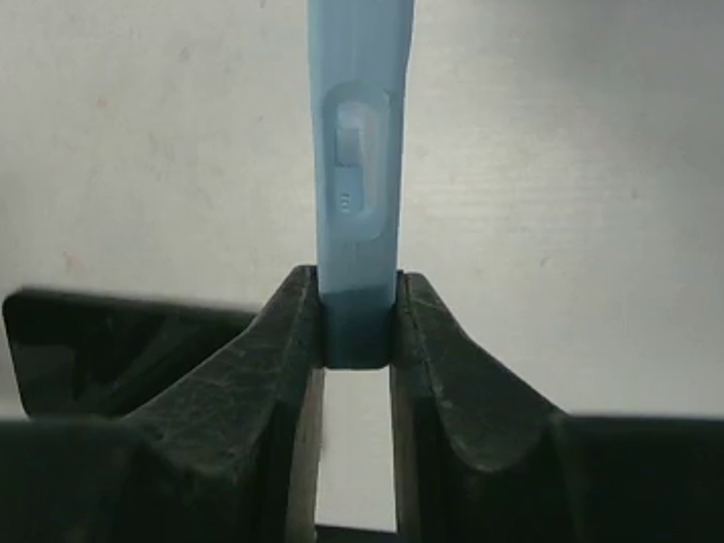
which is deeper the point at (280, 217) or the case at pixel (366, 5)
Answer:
The point at (280, 217)
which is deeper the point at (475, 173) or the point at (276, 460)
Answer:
The point at (475, 173)
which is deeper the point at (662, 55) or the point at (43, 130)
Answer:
The point at (43, 130)
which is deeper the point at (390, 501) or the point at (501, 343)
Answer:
The point at (390, 501)
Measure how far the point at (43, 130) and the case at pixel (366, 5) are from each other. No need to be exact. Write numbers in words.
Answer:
Two hundred sixty-one millimetres
